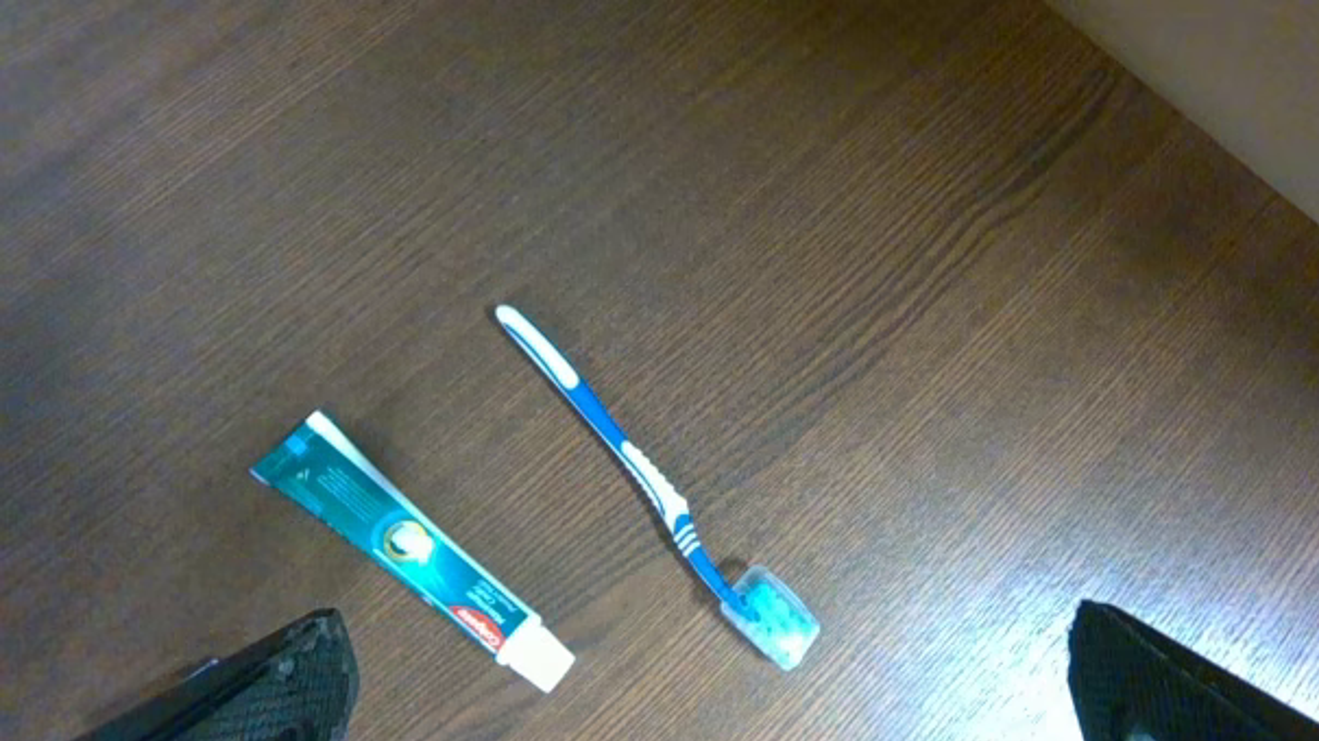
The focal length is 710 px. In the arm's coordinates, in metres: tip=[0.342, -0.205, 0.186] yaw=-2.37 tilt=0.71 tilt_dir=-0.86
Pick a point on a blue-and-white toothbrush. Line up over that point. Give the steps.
Blue-and-white toothbrush: pixel (768, 613)
Spot straight below the gripper: (663, 610)
Offset right in the image: about 0.040 m
Offset up in the image: about 0.000 m
Image right, in the arm's axes = (cos(yaw), sin(yaw)) = (cos(-2.37), sin(-2.37)) = (-0.717, -0.697)
Image up, in the arm's axes = (-sin(yaw), cos(yaw)) = (0.697, -0.717)
Move = offset right * image right + offset up * image up = 0.040 * (-0.717, -0.697) + 0.000 * (0.697, -0.717) = (-0.029, -0.028) m
Goal = tip + move = (0.342, -0.205) + (-0.029, -0.028) = (0.313, -0.233) m
Distance to move = sqrt((-0.029)^2 + (-0.028)^2) = 0.040 m
Lined up before moving (within 0.02 m)? 0.040 >= 0.02, so no
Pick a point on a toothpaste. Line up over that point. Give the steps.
Toothpaste: pixel (317, 467)
Spot straight below the gripper: (663, 610)
Offset right in the image: about -0.139 m
Offset up in the image: about 0.053 m
Image right, in the arm's axes = (cos(yaw), sin(yaw)) = (cos(-2.37), sin(-2.37)) = (-0.717, -0.697)
Image up, in the arm's axes = (-sin(yaw), cos(yaw)) = (0.697, -0.717)
Move = offset right * image right + offset up * image up = -0.139 * (-0.717, -0.697) + 0.053 * (0.697, -0.717) = (0.137, 0.059) m
Goal = tip + move = (0.342, -0.205) + (0.137, 0.059) = (0.479, -0.146) m
Distance to move = sqrt(0.137^2 + 0.059^2) = 0.149 m
Lined up before moving (within 0.02 m)? 0.149 >= 0.02, so no
